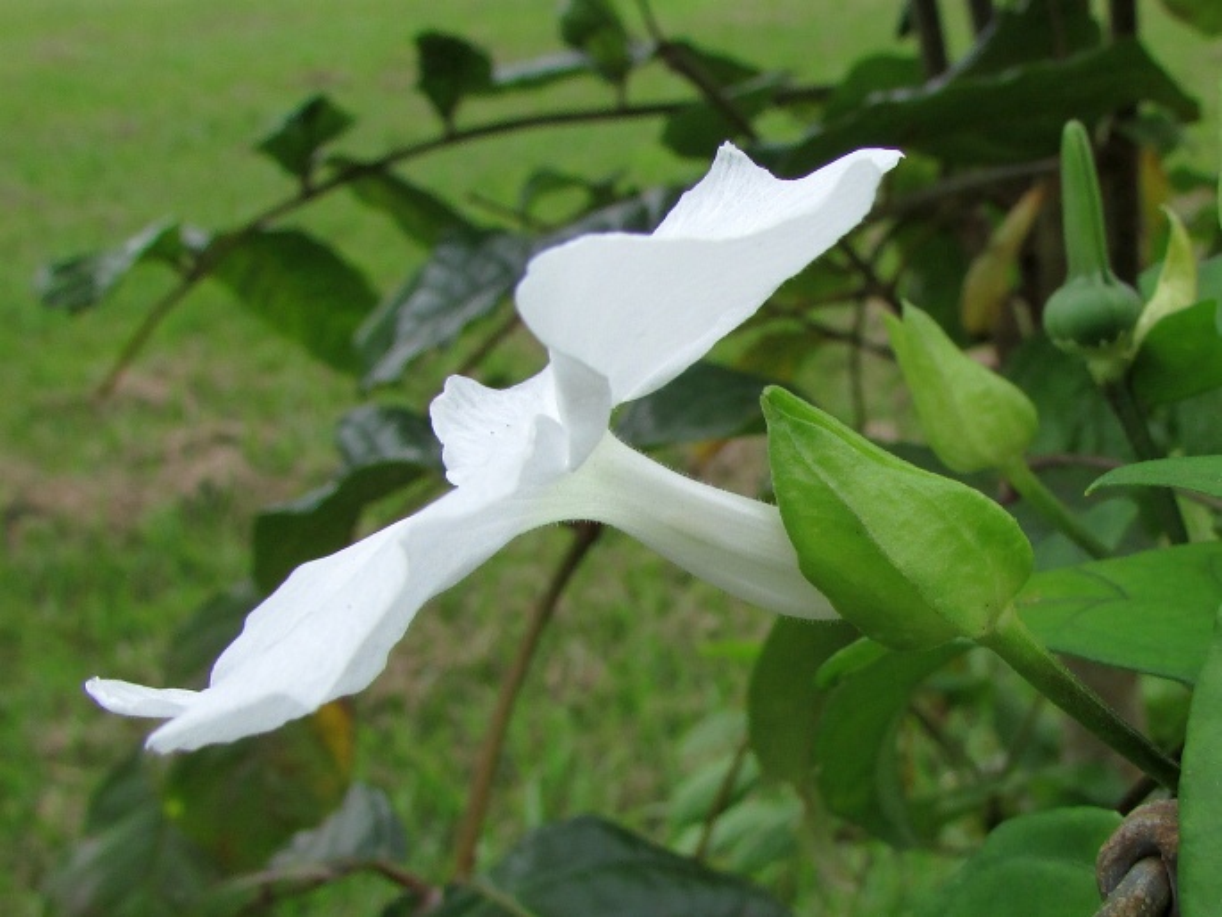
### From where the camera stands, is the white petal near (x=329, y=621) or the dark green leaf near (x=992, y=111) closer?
white petal

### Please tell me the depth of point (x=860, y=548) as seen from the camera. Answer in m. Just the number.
0.128

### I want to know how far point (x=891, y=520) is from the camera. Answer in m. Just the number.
0.127

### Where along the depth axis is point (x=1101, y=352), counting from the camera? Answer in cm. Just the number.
16.1

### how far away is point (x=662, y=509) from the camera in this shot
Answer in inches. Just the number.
5.4

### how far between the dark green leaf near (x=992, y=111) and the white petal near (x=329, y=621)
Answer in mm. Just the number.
129

